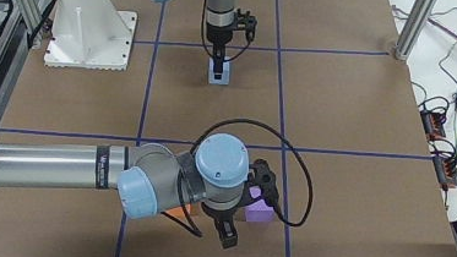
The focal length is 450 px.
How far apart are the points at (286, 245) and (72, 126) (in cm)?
66.6
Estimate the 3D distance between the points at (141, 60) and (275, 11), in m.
0.51
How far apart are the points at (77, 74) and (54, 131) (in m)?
0.23
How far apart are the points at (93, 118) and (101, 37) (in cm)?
29.4
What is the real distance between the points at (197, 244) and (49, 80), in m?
0.70
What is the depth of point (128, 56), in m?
1.42
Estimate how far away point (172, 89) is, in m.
1.36
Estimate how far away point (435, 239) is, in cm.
108.3
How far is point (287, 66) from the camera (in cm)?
141.2
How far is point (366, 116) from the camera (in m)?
1.30
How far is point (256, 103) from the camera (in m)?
1.33
